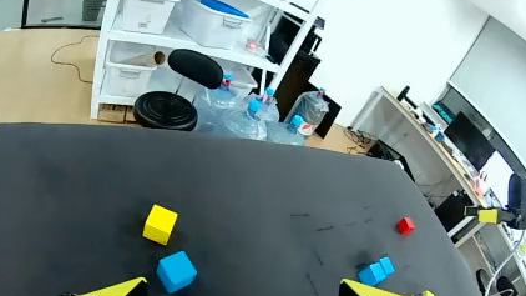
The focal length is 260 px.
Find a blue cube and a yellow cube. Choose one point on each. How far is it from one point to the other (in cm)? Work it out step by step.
Blue cube: pixel (176, 271), depth ≈ 24.7 cm
Yellow cube: pixel (160, 224), depth ≈ 27.6 cm
Difference in the image plane ≈ 5.0 cm
Depth difference = 27.6 - 24.7 = 2.9 cm
Straight-line distance = sqrt(difference in the image plane^2 + depth difference^2) = sqrt(5.0^2 + 2.9^2) = 5.8 cm
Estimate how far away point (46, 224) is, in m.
0.23
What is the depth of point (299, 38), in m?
1.43
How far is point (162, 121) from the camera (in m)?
1.10
